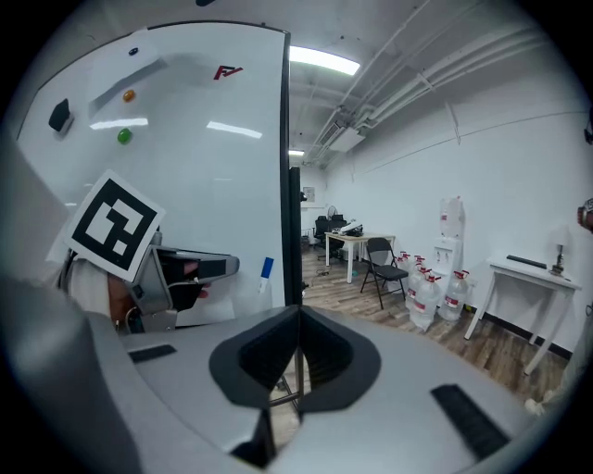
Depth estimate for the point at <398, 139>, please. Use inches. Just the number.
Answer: 76.7
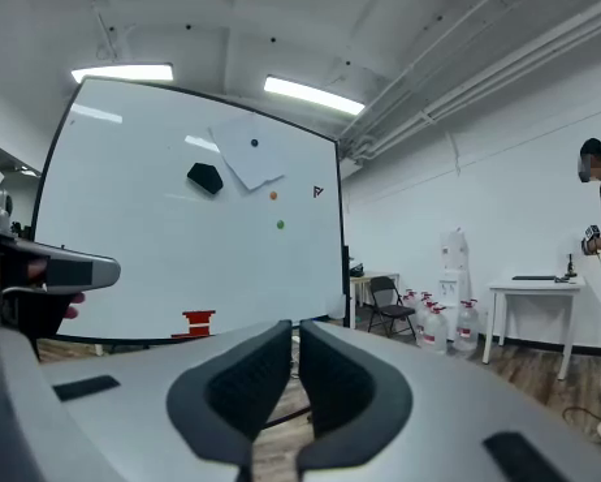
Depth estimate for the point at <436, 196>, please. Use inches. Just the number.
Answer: 99.5
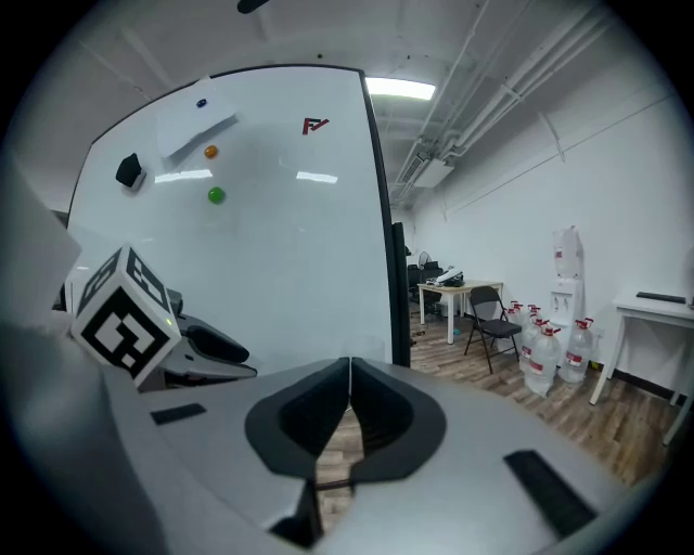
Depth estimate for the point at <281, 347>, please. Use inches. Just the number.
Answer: 11.1
